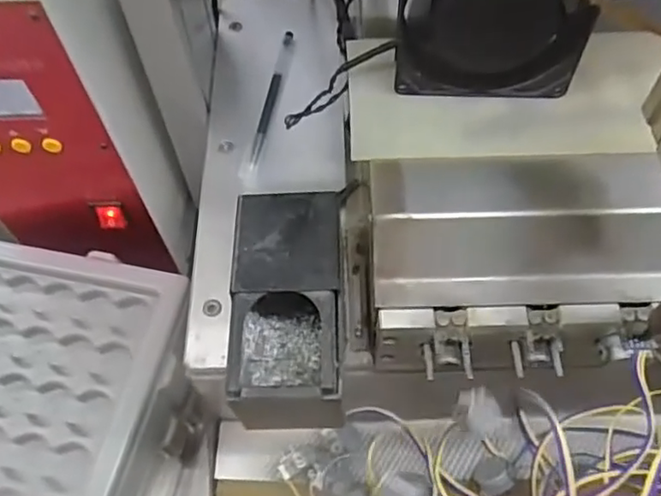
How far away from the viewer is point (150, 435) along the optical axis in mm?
414

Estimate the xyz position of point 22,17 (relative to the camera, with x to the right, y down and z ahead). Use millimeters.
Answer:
(-155, -116, 308)

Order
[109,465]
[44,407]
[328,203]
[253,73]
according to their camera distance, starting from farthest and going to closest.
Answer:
[253,73]
[44,407]
[109,465]
[328,203]

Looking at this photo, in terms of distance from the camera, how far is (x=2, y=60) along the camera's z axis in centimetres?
33.6

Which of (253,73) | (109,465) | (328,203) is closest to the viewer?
(328,203)

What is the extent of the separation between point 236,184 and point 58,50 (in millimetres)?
135

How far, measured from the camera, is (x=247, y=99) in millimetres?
451

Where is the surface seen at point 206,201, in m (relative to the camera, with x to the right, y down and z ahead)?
(-0.083, -0.031, 0.413)

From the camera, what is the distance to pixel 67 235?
46.6 centimetres

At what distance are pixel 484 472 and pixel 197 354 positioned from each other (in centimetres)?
21.7

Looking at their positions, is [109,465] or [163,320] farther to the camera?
[163,320]

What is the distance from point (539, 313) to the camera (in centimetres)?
29.8

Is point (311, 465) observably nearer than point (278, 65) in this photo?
Yes

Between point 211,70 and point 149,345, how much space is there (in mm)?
213

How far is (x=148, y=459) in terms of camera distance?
0.418 meters

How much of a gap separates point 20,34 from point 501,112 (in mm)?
256

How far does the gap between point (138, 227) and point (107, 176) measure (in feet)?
0.179

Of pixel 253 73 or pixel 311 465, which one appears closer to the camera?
pixel 311 465

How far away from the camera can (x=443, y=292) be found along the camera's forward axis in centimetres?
30.7

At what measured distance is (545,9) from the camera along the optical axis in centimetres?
29.3

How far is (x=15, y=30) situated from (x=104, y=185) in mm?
132

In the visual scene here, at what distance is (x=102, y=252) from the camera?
475mm

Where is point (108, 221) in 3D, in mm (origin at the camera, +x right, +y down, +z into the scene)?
(-166, -19, 458)
